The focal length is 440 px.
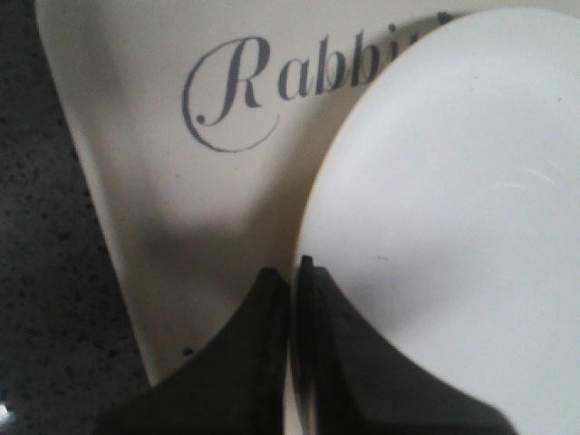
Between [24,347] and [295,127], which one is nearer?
[24,347]

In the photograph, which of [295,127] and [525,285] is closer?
[295,127]

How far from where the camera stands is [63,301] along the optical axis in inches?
4.50

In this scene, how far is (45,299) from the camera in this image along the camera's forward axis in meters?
0.113

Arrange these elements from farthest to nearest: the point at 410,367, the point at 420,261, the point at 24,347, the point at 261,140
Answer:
the point at 420,261 > the point at 261,140 > the point at 24,347 > the point at 410,367

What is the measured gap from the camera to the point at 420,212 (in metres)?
0.154

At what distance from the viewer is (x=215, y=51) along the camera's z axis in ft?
0.427

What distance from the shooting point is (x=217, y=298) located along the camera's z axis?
0.128 meters

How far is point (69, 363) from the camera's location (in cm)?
11.4

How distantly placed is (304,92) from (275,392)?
0.090 metres

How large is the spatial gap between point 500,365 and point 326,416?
0.116 metres

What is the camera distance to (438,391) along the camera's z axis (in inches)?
2.55

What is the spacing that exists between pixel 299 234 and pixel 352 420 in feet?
0.251

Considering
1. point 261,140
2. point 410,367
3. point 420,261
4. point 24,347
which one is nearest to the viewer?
point 410,367

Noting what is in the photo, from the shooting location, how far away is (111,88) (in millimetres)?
119

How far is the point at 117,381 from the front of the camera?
0.386ft

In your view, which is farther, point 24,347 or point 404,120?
point 404,120

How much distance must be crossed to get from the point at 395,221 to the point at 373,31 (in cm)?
6.4

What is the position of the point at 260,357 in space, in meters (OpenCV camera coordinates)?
(-0.005, 0.027, 0.075)

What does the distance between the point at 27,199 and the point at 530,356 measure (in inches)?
7.01

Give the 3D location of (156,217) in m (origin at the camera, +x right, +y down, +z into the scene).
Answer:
(-0.037, 0.005, 0.122)

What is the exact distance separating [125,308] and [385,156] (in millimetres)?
92

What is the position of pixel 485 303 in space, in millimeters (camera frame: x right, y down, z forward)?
(71, 39, 164)
